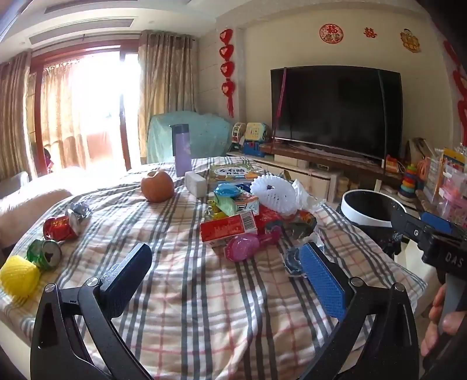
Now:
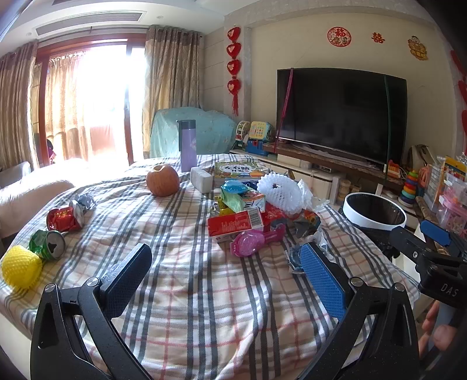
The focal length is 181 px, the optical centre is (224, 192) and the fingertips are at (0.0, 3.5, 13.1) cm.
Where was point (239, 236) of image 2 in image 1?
[233, 240]
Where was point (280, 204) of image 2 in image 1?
[274, 206]
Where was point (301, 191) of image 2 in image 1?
[295, 192]
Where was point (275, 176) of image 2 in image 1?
[268, 178]
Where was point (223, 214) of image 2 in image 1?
[217, 218]
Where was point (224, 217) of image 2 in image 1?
[217, 221]
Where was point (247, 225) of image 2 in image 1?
[240, 229]
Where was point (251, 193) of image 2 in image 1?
[244, 196]
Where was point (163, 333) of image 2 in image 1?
[158, 340]
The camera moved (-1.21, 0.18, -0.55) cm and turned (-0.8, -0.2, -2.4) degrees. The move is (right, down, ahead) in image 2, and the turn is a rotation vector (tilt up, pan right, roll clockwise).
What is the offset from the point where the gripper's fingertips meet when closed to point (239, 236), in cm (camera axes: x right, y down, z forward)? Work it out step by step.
Match in image 1: (233, 240)
Lens distortion: small
Corrected for the turn = (233, 240) rotated by (0.8, 0.2, 2.4) degrees = (232, 238)
Parallax in x = 232 − 239 = -7 px, too small to triangulate
Depth ≈ 26.1 cm
Right of the camera = (x − centre x) × depth ÷ focal length = (239 − 224) × 26.1 ÷ 181 = 2.2 cm
Down from the camera = (y − centre y) × depth ÷ focal length = (236 − 192) × 26.1 ÷ 181 = 6.3 cm
Offset = (right, down, depth) − fingertips = (2.2, 6.3, 26.1) − (0.0, 3.5, 13.1) = (2.2, 2.8, 13.0) cm
Between the fingers? no
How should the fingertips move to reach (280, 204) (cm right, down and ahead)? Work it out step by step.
Match in image 1: (274, 206)
Lens distortion: small
Corrected for the turn = (274, 206) rotated by (0.8, 0.2, 2.4) degrees = (274, 206)
Parallax in x = 274 − 280 = -6 px, too small to triangulate
Depth ≈ 30.2 cm
Right of the camera ≈ 9.6 cm
Down from the camera ≈ 2.1 cm
Offset = (right, down, depth) − fingertips = (9.6, 2.1, 30.2) − (0.0, 3.5, 13.1) = (9.6, -1.4, 17.1) cm
Between the fingers? no
